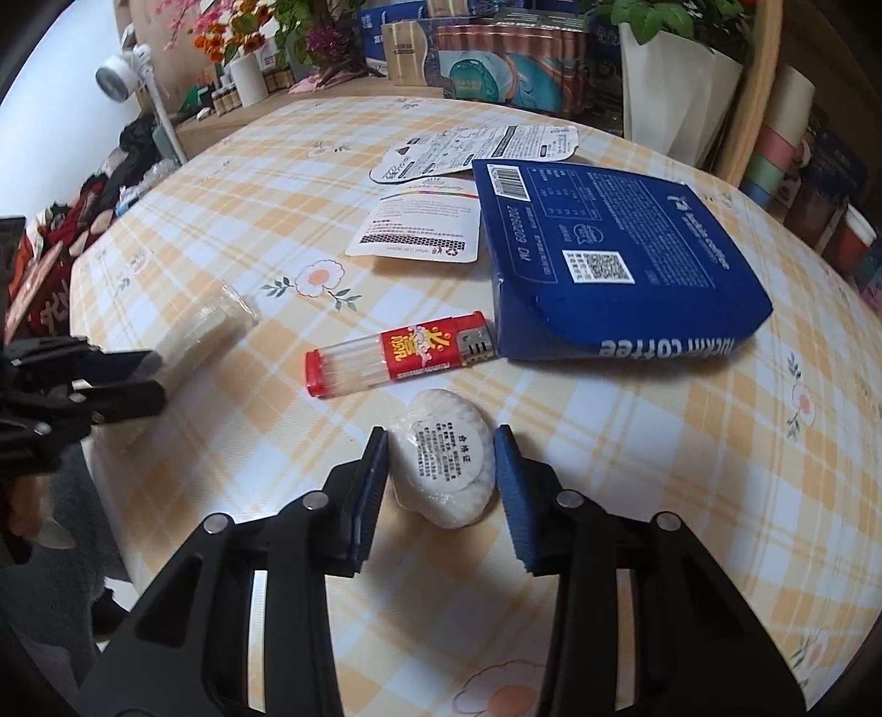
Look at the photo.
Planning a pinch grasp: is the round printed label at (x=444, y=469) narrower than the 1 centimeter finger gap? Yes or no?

no

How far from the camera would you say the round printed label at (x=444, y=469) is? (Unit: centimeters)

Somewhere near 11.0 centimeters.

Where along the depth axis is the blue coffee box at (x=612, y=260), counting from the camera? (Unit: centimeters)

12.7 centimeters or so.

